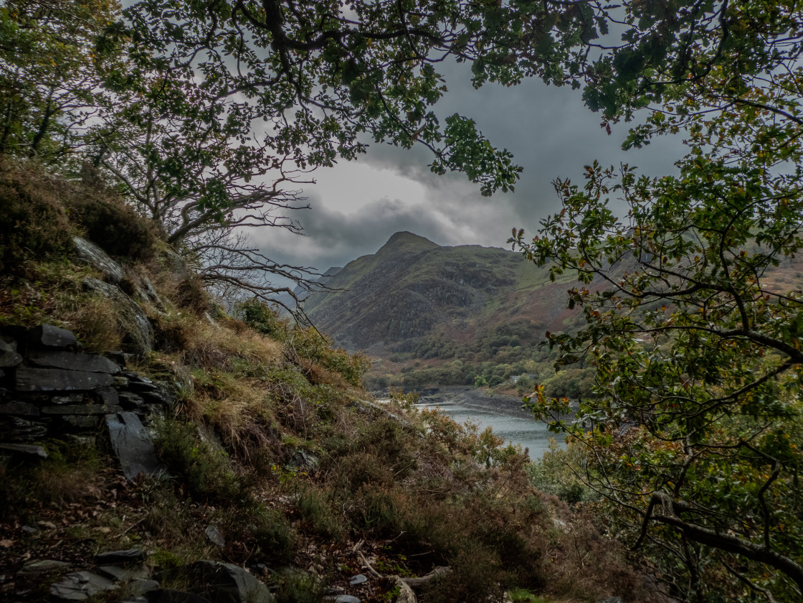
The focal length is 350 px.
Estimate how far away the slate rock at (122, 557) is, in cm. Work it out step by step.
Endpoints: (94, 560), (143, 554)
Actual span: about 36.8 cm
Span in pixels = sqrt((143 - 94)^2 + (560 - 554)^2) = 49 px
Depth = focal length * actual span / span in pixels = 350 * 36.8 / 49 = 262.9 cm
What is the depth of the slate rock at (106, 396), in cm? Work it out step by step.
Endpoints: (94, 391), (117, 392)
Actual span: about 27.0 cm
Span in pixels = sqrt((117 - 94)^2 + (392 - 391)^2) = 23 px
Depth = focal length * actual span / span in pixels = 350 * 27.0 / 23 = 410.9 cm
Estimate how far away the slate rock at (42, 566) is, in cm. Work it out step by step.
Endpoints: (19, 573), (68, 562)
Actual span: about 34.1 cm
Span in pixels = sqrt((68 - 19)^2 + (573 - 562)^2) = 50 px
Depth = focal length * actual span / span in pixels = 350 * 34.1 / 50 = 238.7 cm
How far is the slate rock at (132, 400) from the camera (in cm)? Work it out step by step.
Endpoints: (119, 400), (143, 400)
Actual span: about 30.2 cm
Span in pixels = 143 - 119 = 24 px
Depth = focal length * actual span / span in pixels = 350 * 30.2 / 24 = 440.4 cm
